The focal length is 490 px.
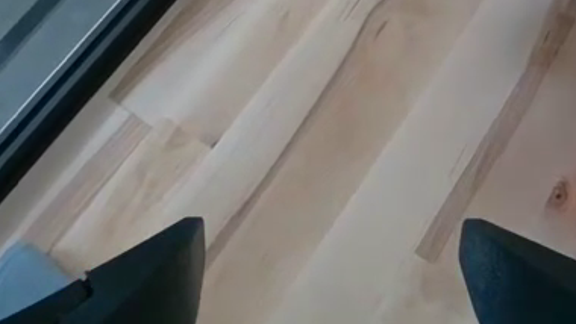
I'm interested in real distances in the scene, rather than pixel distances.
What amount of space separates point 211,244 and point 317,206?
0.064 meters

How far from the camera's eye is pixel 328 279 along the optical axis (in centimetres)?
26.3

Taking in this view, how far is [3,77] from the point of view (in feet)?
5.446

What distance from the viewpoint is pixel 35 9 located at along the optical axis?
1754 millimetres

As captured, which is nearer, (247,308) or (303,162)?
(247,308)

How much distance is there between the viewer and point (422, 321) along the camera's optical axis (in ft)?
0.811

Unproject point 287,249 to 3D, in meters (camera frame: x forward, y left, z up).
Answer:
(0.273, 0.000, -0.048)

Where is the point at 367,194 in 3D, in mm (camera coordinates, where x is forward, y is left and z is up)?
(276, -45, -18)

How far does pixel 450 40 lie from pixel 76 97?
0.246 metres

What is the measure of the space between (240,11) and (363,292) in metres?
0.206

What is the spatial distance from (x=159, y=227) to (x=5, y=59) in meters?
1.712

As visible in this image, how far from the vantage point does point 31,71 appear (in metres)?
1.648

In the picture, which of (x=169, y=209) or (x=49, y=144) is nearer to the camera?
(x=169, y=209)

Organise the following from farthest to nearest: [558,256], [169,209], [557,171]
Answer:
[169,209] → [557,171] → [558,256]

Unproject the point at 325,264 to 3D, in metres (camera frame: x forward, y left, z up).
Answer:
(0.266, -0.020, -0.055)

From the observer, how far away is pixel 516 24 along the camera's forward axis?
0.300m

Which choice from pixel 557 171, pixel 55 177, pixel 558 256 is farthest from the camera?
pixel 55 177

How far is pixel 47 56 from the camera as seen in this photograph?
166.0 cm

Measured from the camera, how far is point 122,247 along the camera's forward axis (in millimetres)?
290

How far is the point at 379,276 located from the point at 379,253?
0.039ft

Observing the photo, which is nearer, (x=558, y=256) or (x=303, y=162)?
(x=558, y=256)

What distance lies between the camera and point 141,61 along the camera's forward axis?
0.338 meters

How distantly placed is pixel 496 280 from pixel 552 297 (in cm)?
1.6
